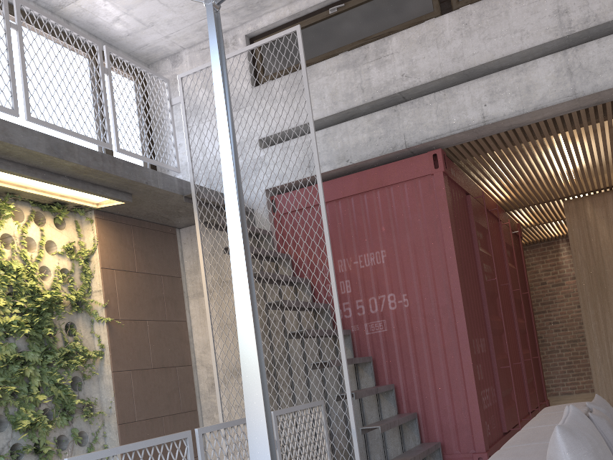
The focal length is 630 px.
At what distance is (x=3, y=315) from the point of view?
5.22 metres

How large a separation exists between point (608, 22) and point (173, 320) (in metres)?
4.98

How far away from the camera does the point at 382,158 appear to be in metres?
6.41

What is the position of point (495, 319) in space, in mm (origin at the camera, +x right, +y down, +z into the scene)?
(2134, 1009, 7024)

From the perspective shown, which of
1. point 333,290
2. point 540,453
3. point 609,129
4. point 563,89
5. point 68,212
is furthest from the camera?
point 609,129

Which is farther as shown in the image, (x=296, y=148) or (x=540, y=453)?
(x=296, y=148)

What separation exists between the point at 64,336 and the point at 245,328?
397cm

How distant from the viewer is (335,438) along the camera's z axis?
241 inches

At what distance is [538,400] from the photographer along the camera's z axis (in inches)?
320

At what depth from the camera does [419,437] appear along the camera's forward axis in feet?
18.7

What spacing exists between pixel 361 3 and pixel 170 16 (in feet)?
6.53

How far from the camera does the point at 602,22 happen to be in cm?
556

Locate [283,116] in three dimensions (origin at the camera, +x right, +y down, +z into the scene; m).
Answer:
(-0.24, -1.18, 6.92)

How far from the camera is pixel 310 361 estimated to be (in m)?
6.37

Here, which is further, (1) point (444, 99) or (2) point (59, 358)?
(1) point (444, 99)

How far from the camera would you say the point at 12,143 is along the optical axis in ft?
14.9

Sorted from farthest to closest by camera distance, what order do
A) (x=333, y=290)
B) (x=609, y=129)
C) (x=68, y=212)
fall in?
(x=609, y=129) → (x=68, y=212) → (x=333, y=290)

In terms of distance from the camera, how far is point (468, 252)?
21.6ft

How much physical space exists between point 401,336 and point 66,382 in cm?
313

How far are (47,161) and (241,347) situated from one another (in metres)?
3.26

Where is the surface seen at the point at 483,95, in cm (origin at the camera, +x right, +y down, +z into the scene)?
(161, -121, 594)

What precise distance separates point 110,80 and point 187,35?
2002 mm

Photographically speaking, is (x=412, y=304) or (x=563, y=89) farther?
(x=412, y=304)
